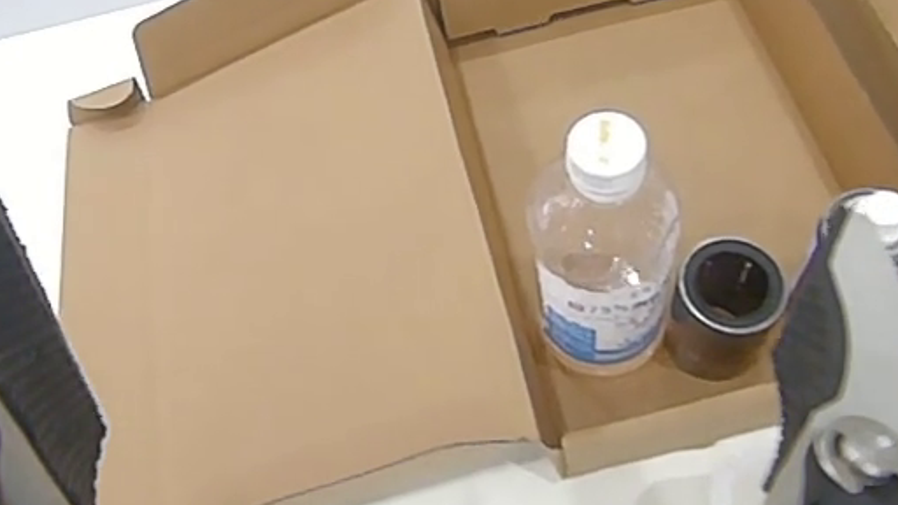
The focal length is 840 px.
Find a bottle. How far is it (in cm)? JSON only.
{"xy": [605, 213], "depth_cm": 33.4}
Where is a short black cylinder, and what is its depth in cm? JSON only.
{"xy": [730, 295], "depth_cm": 42.5}
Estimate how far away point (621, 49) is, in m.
0.562
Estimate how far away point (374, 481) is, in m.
0.380
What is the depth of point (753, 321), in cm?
38.8
